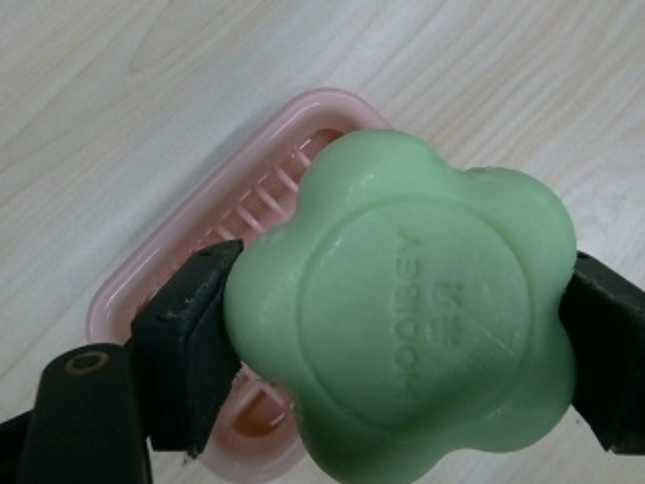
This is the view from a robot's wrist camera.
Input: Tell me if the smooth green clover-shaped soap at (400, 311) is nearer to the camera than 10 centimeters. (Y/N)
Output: Y
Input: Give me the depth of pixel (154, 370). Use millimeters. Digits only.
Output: 69
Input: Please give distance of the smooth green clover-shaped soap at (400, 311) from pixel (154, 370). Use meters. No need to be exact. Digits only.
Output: 0.04
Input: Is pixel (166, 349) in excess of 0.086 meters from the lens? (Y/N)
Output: N
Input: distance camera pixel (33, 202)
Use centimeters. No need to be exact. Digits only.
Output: 17
